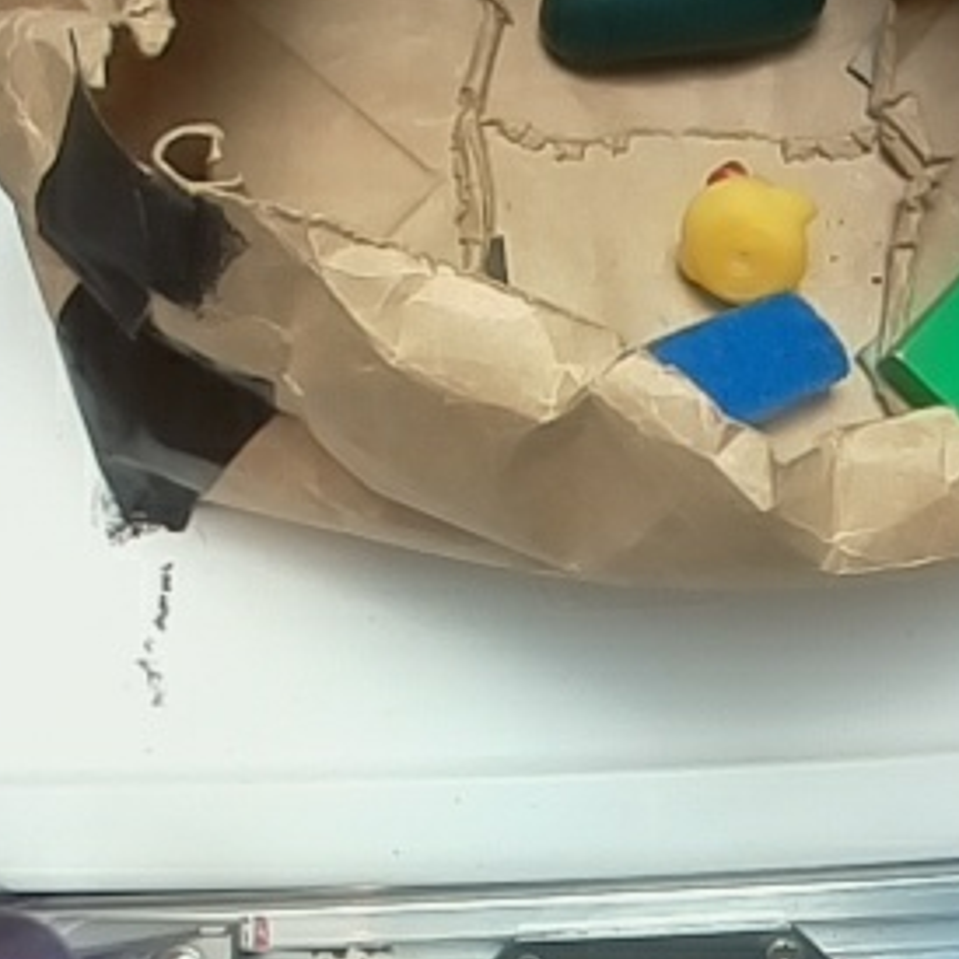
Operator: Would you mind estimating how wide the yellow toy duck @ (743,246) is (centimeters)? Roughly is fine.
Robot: Approximately 3 cm.
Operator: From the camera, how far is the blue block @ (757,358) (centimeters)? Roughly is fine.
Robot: Approximately 28 cm.
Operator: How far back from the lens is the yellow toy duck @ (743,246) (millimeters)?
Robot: Approximately 285 mm.
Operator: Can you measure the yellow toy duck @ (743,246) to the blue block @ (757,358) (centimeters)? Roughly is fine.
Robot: Approximately 3 cm.
